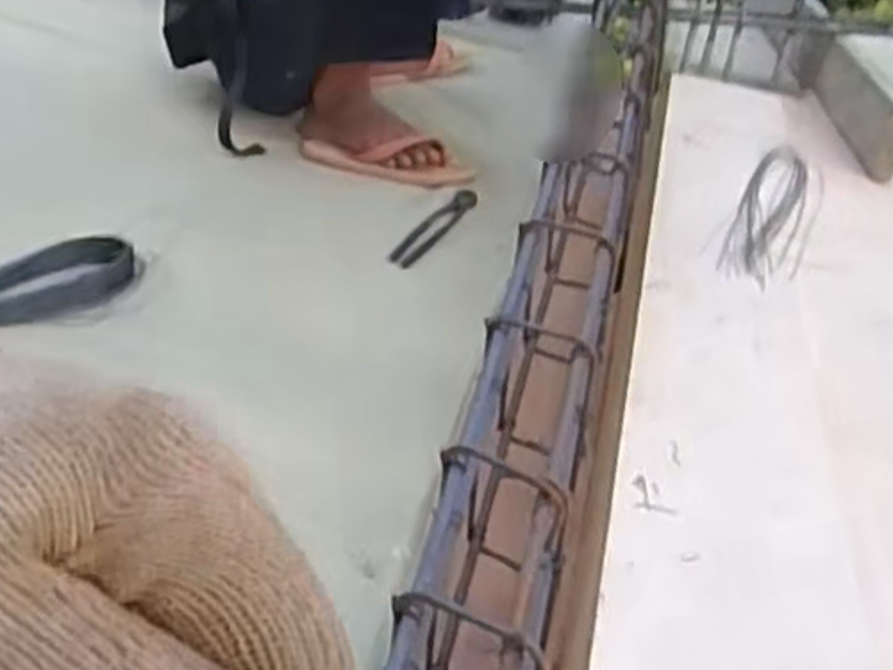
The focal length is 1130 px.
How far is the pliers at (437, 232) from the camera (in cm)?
144.0
